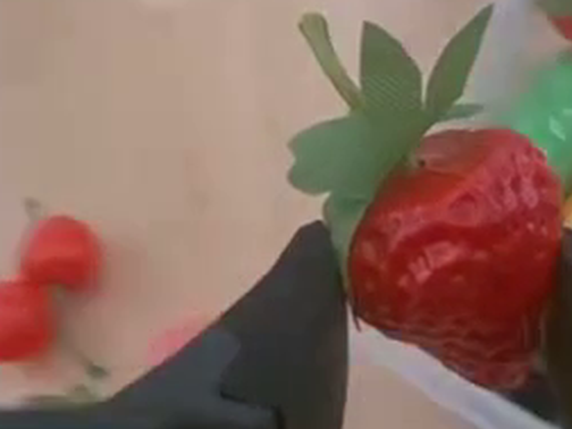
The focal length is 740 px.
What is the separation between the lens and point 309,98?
282 millimetres

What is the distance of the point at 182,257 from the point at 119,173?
0.047m

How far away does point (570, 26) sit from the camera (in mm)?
220

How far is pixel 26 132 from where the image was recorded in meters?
0.304

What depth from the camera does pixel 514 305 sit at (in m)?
0.091

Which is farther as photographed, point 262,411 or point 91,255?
point 91,255

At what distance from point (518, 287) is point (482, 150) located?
0.019 m

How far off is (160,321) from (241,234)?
39 mm

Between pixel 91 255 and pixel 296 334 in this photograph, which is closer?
pixel 296 334

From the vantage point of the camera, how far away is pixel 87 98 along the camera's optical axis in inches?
12.07

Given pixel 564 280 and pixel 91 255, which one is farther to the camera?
pixel 91 255

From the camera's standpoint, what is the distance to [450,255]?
0.289 feet

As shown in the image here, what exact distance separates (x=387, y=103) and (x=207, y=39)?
0.214 meters

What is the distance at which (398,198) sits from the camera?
94 mm

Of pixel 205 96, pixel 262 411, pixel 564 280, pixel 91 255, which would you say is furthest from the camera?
pixel 205 96

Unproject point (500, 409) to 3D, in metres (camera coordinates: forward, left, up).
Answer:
(0.164, -0.048, -0.043)

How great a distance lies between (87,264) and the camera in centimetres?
25.2

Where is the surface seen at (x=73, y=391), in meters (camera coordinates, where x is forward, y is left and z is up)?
(0.245, 0.066, -0.055)

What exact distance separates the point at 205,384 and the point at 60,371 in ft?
0.654

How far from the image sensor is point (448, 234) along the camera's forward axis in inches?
3.47

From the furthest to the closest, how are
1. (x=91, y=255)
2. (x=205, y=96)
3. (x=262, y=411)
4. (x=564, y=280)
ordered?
(x=205, y=96)
(x=91, y=255)
(x=564, y=280)
(x=262, y=411)

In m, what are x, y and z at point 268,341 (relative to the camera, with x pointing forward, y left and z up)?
(0.071, 0.001, -0.012)

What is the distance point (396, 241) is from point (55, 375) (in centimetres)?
18.7
